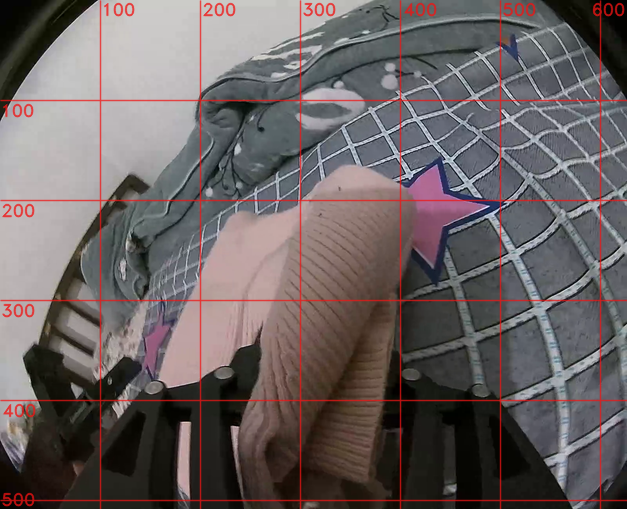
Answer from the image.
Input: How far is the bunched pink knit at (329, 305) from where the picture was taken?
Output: approx. 0.081 metres
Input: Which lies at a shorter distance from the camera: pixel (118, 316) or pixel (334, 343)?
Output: pixel (334, 343)
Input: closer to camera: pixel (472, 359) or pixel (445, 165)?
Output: pixel (472, 359)
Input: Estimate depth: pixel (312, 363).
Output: approx. 0.074 metres
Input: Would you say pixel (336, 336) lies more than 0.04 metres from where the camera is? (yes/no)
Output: yes
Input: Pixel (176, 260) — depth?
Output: approx. 0.424 metres
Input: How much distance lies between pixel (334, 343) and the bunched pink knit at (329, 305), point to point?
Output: approx. 0.013 metres
